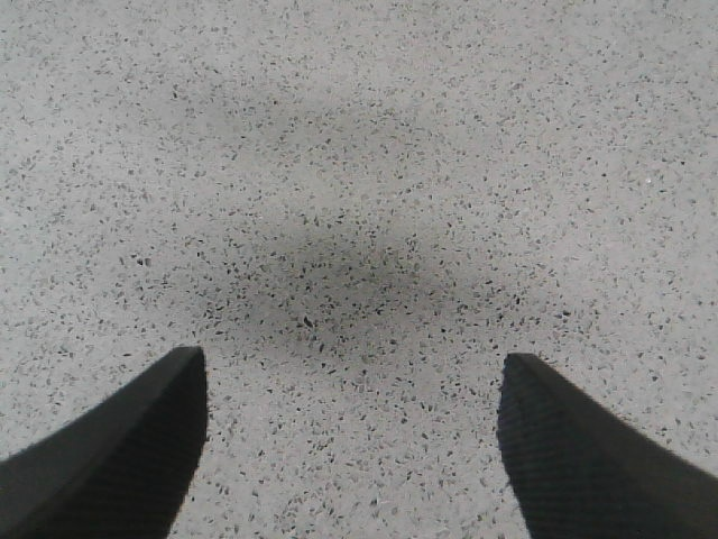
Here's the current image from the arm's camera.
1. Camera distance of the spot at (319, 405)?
About 242 millimetres
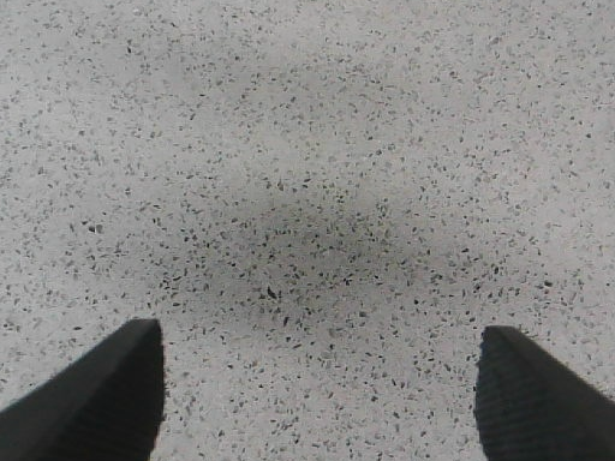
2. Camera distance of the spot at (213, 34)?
About 297 millimetres
